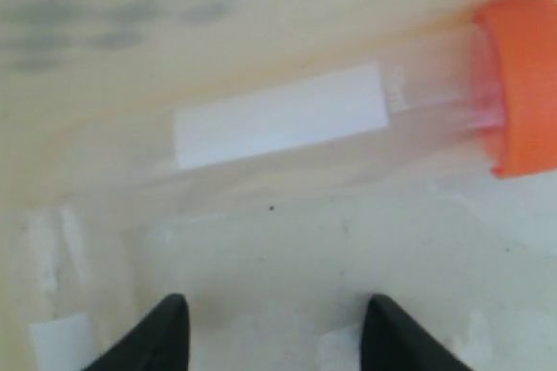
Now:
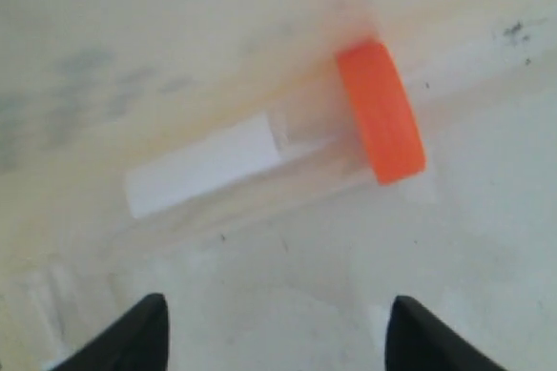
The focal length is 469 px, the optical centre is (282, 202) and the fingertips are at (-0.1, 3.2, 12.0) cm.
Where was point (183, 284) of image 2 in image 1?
[213, 257]
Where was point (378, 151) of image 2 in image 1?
[524, 131]
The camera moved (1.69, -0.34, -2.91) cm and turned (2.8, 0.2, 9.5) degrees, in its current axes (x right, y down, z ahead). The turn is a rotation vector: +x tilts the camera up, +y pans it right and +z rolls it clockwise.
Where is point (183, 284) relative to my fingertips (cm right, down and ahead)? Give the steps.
In image 1: (213, 257)
Lens distortion: small
Without the rotation = (213, 257) rotated by (-2.8, -0.2, -9.5) degrees = (223, 291)
Disparity in x = 223 - 183 = 40 px
Pixels from centre = 223 - 282 = -59 px
Depth = (focal length × move right - pixels from centre × move ahead) / disparity = (469 × 1.69 - (-59) × (-2.91)) / 40 = (792.61 - 171.69) / 40 = 620.92 / 40 = 15.5 cm
Right of the camera = (x - centre x) × depth / focal length = (183 - 282) × 15.5 / 469 = -3.3 cm
Down from the camera = (y - centre y) × depth / focal length = (284 - 202) × 15.5 / 469 = 2.7 cm
Offset = (right, down, depth) - fingertips = (-3.3, 2.7, 15.5) - (-0.1, 3.2, 12.0) = (-3.2, -0.5, 3.5) cm
Between the fingers? no
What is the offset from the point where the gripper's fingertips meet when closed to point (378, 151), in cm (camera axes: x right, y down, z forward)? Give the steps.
In image 1: (524, 131)
Lens distortion: small
Without the rotation = (524, 131) rotated by (-2.8, -0.2, -9.5) degrees = (507, 116)
Disparity in x = 507 - 378 = 129 px
Pixels from centre = 507 - 282 = 225 px
Depth = (focal length × move right - pixels from centre × move ahead) / disparity = (469 × 1.69 - 225 × (-2.91)) / 129 = (792.61 - (-654.75)) / 129 = 1447.36 / 129 = 11.2 cm
Right of the camera = (x - centre x) × depth / focal length = (378 - 282) × 11.2 / 469 = 2.3 cm
Down from the camera = (y - centre y) × depth / focal length = (151 - 202) × 11.2 / 469 = -1.2 cm
Offset = (right, down, depth) - fingertips = (2.3, -1.2, 11.2) - (-0.1, 3.2, 12.0) = (2.4, -4.4, -0.8) cm
Between the fingers? no
